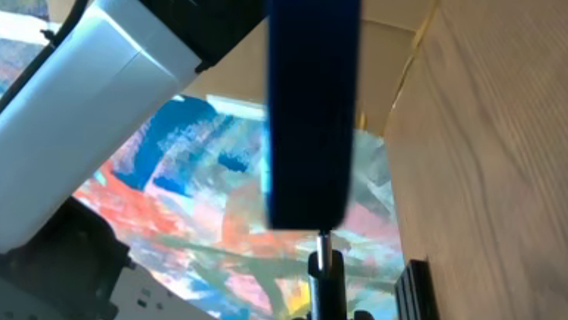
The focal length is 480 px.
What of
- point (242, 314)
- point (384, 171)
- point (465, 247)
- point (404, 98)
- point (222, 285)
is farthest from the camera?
point (242, 314)

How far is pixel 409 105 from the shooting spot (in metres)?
0.77

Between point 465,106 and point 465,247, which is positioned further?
point 465,106

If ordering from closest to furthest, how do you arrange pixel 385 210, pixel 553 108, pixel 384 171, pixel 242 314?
1. pixel 553 108
2. pixel 384 171
3. pixel 385 210
4. pixel 242 314

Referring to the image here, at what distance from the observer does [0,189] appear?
0.911ft

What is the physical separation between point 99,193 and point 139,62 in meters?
0.92

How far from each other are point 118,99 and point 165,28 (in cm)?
4.9

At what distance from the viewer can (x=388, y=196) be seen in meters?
1.01

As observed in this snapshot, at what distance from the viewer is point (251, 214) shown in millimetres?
1084

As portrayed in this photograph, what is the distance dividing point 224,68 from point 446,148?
1.373 ft

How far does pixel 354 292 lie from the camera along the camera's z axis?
123.6cm

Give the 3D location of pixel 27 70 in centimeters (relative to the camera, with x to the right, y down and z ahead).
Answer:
(-13.3, -4.7, 25.9)

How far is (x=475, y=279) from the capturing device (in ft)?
1.50

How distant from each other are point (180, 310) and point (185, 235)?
30.81 inches

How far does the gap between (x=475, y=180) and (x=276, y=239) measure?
0.69 metres

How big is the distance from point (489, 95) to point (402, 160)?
0.841ft

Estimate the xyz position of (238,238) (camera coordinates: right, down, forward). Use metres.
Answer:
(-0.106, 0.185, 1.136)

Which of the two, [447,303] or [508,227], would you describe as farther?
[447,303]

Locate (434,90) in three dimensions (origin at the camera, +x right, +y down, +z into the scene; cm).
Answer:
(21.5, -9.9, 67.1)

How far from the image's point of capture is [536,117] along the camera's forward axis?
0.41m

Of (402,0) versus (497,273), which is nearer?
(497,273)

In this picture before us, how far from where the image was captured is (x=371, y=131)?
2.956ft

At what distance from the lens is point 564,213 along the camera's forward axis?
350mm
